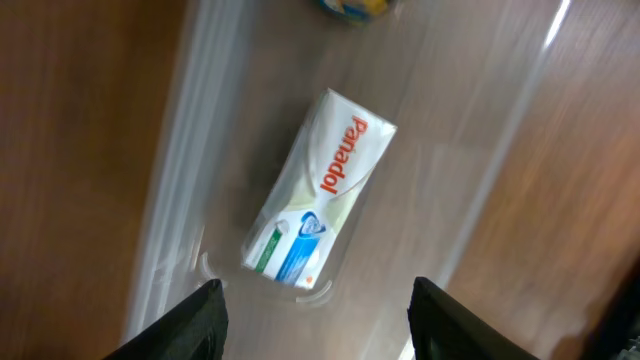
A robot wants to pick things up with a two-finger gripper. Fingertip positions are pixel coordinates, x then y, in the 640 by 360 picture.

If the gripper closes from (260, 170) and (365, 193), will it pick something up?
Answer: Yes

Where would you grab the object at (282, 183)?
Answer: [[264, 161], [355, 206]]

